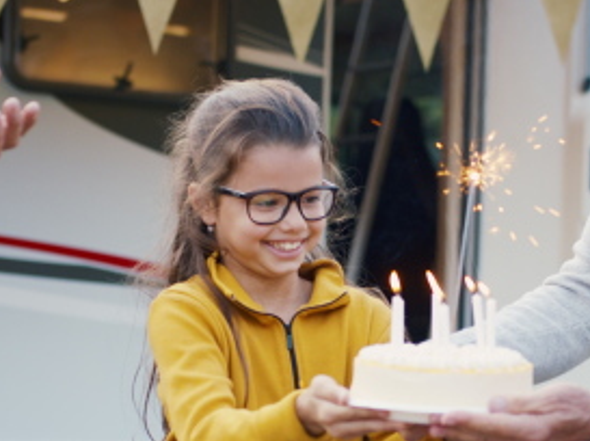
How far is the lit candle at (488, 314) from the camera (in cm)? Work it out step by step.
Edges: (483, 282), (489, 347)
Real size ≈ 10.0 cm
Apparent size = √((489 - 483)² + (347 - 282)²) = 65 px
Focal length ≈ 1610 px
Depth = focal length · real size / apparent size = 1610 · 10.0 / 65 = 247.7 cm
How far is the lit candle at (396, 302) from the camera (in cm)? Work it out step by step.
Edges: (396, 270), (397, 344)
Real size ≈ 11.1 cm
Apparent size = √((397 - 396)² + (344 - 270)²) = 74 px
Depth = focal length · real size / apparent size = 1610 · 11.1 / 74 = 241.5 cm
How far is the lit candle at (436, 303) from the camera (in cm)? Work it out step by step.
Edges: (432, 271), (436, 344)
Real size ≈ 11.0 cm
Apparent size = √((436 - 432)² + (344 - 271)²) = 73 px
Depth = focal length · real size / apparent size = 1610 · 11.0 / 73 = 242.6 cm
